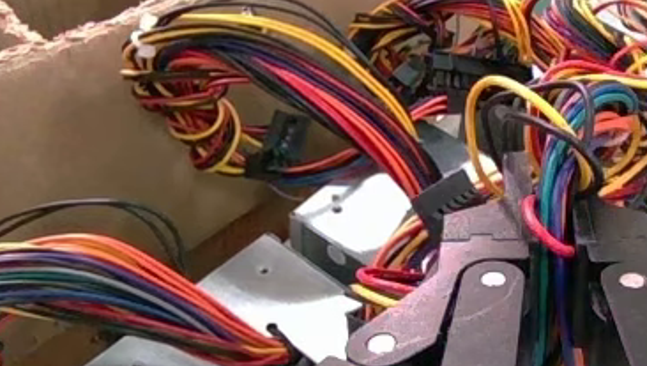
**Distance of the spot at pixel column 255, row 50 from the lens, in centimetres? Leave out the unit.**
28.7

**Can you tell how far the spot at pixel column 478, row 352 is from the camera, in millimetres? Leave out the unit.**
97

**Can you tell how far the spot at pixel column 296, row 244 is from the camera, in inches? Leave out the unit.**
13.0

